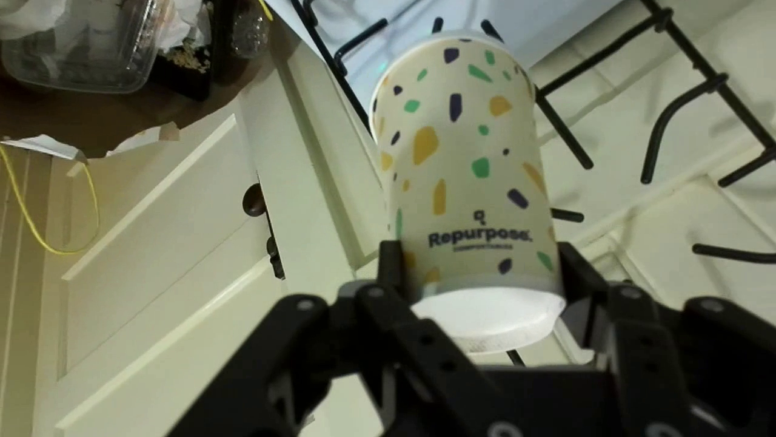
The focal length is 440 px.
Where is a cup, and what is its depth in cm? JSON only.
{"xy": [467, 164], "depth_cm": 16.0}
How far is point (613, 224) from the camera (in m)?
0.369
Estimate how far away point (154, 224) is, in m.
1.042
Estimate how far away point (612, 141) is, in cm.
38.9
